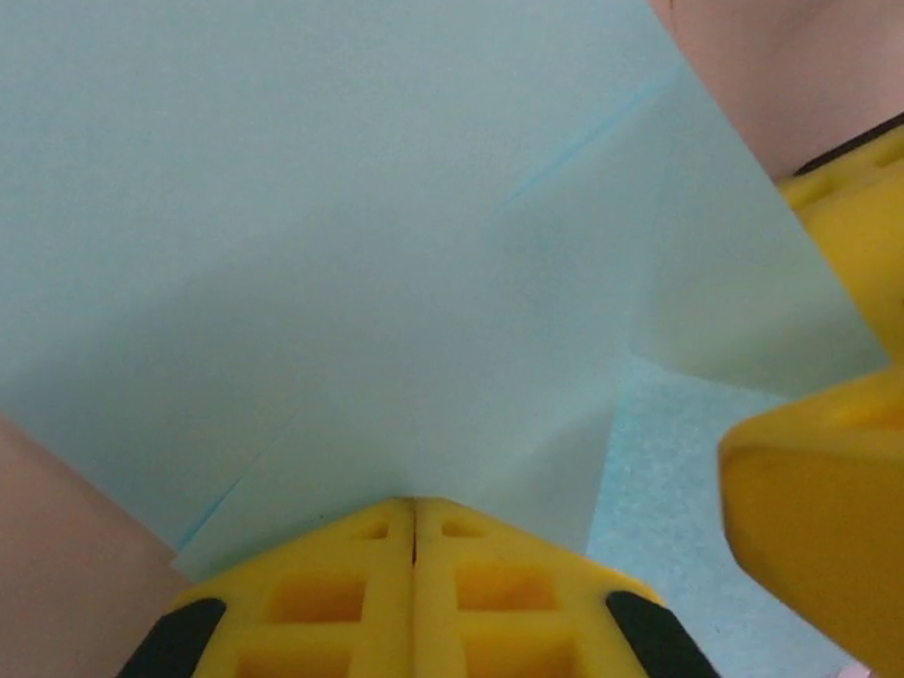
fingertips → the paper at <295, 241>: 0.05 m.
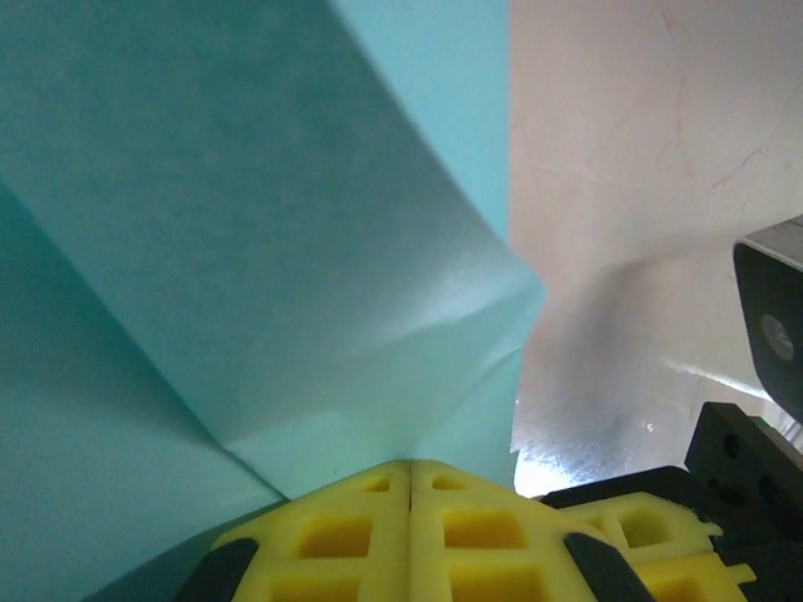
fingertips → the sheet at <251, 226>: 0.06 m.
